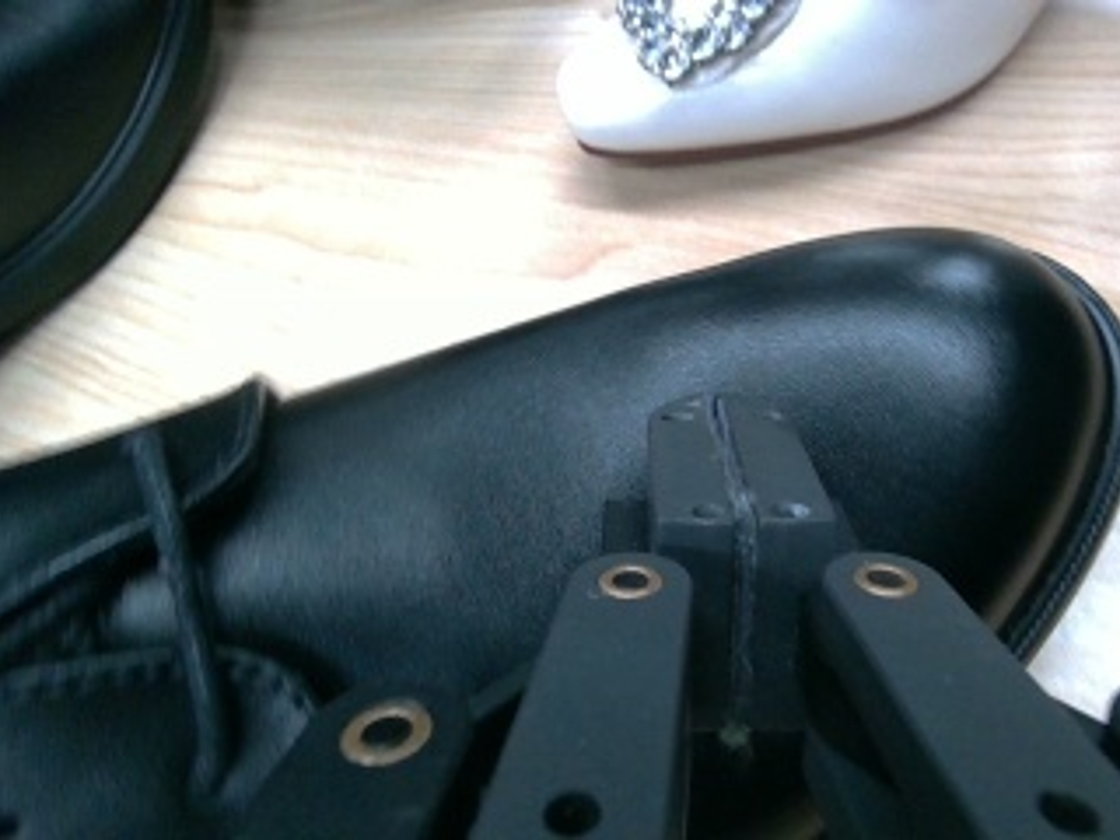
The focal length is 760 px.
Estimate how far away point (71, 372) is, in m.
0.238
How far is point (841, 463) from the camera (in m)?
0.101
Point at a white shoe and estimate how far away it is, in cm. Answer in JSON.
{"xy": [866, 61], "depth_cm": 17.3}
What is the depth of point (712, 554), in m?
0.080
